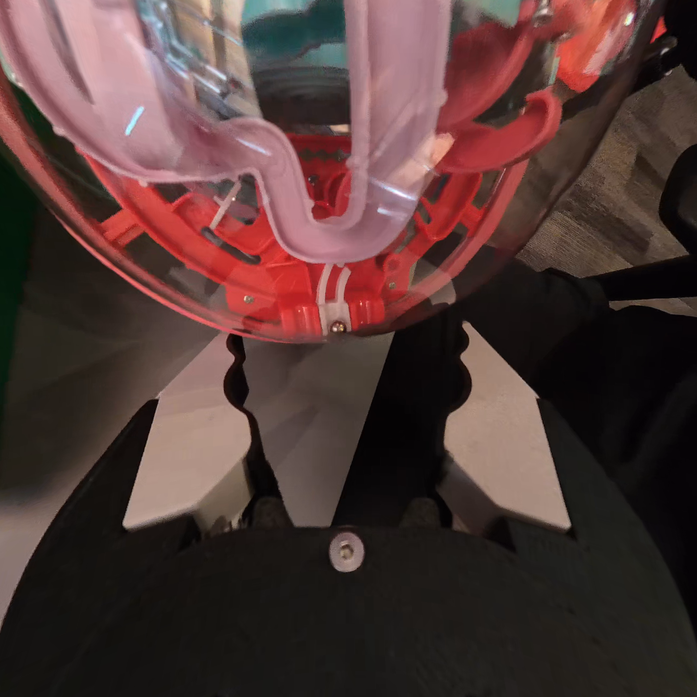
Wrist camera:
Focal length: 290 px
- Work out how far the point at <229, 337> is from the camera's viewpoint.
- 11.4 cm, roughly.
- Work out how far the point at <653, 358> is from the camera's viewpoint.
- 22.8 cm, roughly.
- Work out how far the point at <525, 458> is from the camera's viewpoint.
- 6.8 cm, roughly.
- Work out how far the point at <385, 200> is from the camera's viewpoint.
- 5.6 cm, roughly.
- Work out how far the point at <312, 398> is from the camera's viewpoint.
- 19.9 cm, roughly.
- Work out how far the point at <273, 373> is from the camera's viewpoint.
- 18.8 cm, roughly.
